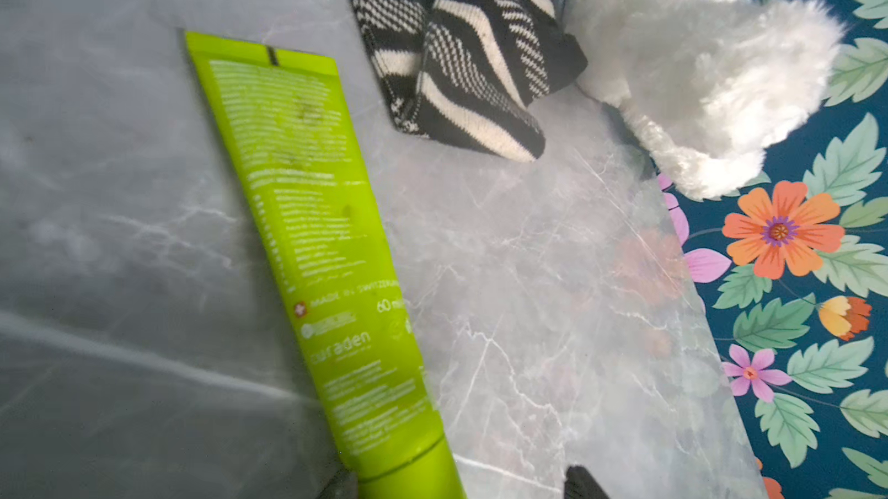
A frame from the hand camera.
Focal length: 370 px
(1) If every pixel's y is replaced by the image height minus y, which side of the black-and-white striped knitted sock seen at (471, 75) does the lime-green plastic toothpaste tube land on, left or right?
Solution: left
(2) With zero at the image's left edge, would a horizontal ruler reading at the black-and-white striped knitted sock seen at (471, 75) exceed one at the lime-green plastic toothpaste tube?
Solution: yes
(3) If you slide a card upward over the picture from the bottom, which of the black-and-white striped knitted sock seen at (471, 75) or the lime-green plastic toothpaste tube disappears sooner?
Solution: the lime-green plastic toothpaste tube
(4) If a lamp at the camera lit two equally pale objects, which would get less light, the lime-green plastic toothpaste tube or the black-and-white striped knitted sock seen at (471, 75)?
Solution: the black-and-white striped knitted sock
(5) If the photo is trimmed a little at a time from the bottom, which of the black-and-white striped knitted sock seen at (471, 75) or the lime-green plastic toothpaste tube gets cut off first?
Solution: the lime-green plastic toothpaste tube
